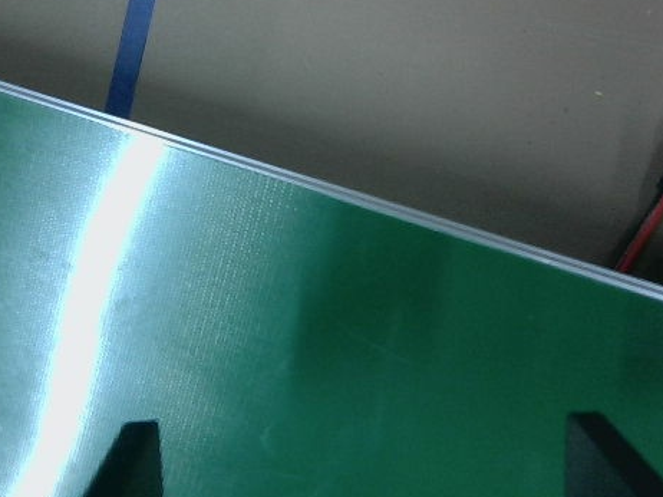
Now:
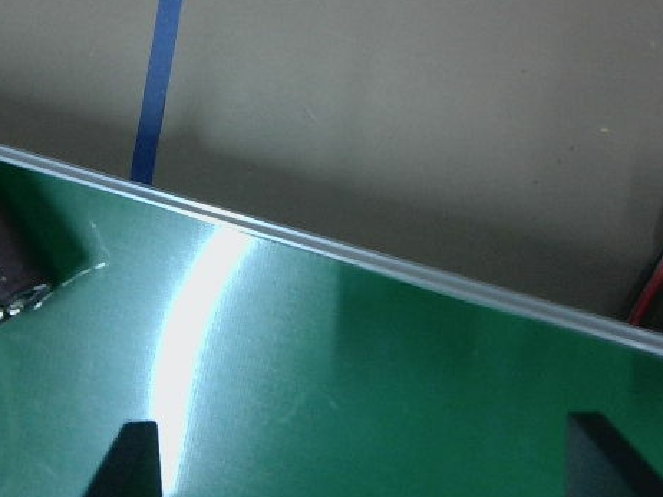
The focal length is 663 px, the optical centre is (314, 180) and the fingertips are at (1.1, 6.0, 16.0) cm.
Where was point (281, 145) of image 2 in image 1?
[268, 93]
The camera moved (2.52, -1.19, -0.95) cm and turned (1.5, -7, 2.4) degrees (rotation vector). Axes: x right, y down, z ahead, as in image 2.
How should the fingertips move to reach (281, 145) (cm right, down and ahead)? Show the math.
Same point in image 1: (268, 93)
Lens distortion: small
Corrected for the turn = (268, 93) rotated by (-1.5, 7, -2.4) degrees = (346, 111)
Shift in x = 346 - 281 = 65 px
Pixels from centre = 346 - 314 = 32 px
Depth = (focal length * move right - pixels from centre * move ahead) / shift = (663 * 2.52 - 32 * (-0.95)) / 65 = (1670.76 - (-30.4)) / 65 = 1701.16 / 65 = 26.2 cm
Right of the camera = (x - centre x) * depth / focal length = (281 - 314) * 26.2 / 663 = -1.3 cm
Down from the camera = (y - centre y) * depth / focal length = (145 - 180) * 26.2 / 663 = -1.4 cm
From the fingertips = (right, down, depth) - fingertips = (-1.3, -1.4, 26.2) - (1.1, 6.0, 16.0) = (-2.4, -7.4, 10.2) cm
Between the fingers? no
